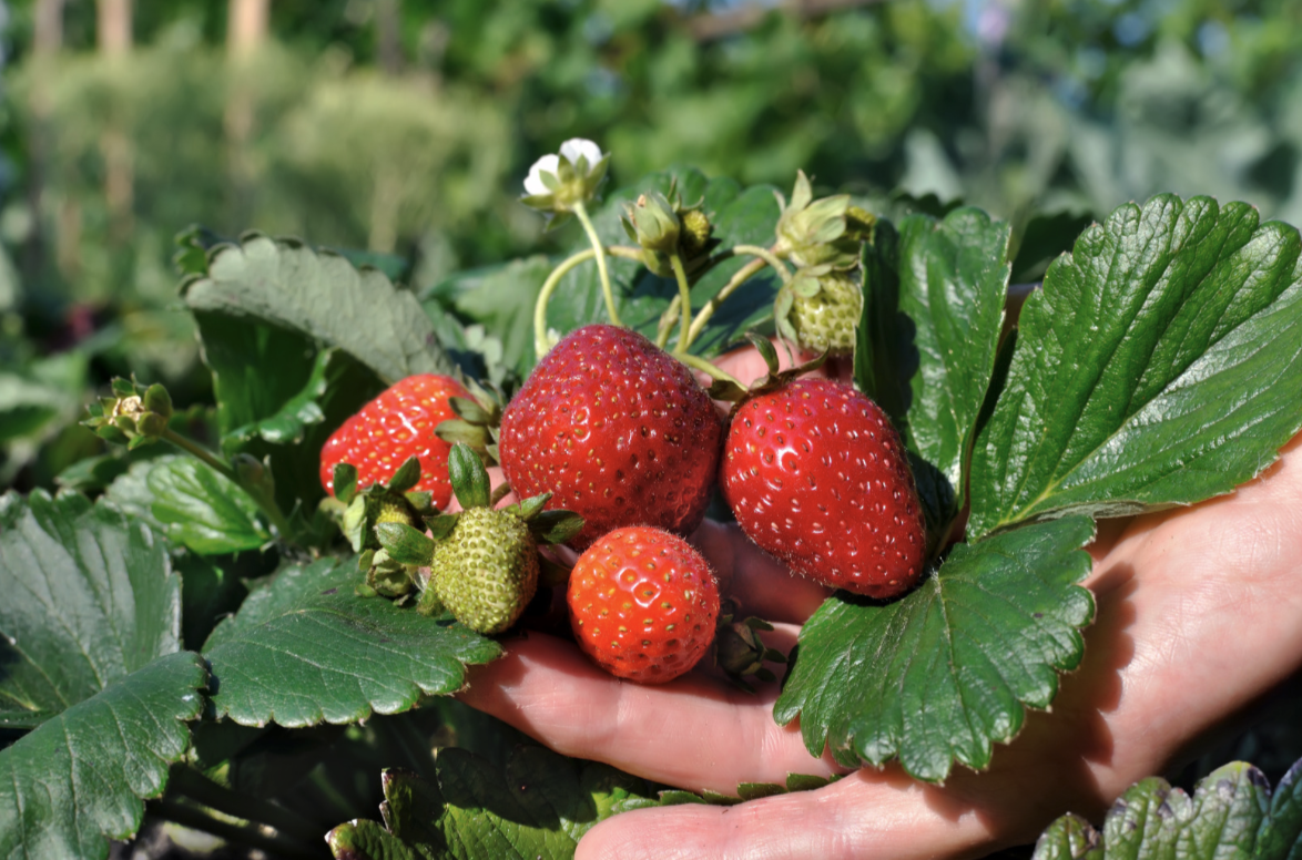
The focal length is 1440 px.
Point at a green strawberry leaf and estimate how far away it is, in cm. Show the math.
Pixel: (945, 655)
Edge pixels: (802, 733), (1089, 571)
Span in pixels = √((1089 - 802)² + (733 - 571)²) = 330 px
Physical span ≈ 4.8 cm
Depth = focal length × physical span / span in pixels = 1440 × 4.8 / 330 = 20.9 cm
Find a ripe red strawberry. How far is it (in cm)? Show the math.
Pixel: (613, 434)
Edge pixels: (522, 388), (712, 487)
Span in pixels = √((712 - 522)² + (487 - 388)²) = 214 px
Physical span ≈ 3.4 cm
Depth = focal length × physical span / span in pixels = 1440 × 3.4 / 214 = 22.9 cm
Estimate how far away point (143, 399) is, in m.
0.238
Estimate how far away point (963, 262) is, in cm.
25.8
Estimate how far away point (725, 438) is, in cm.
24.3
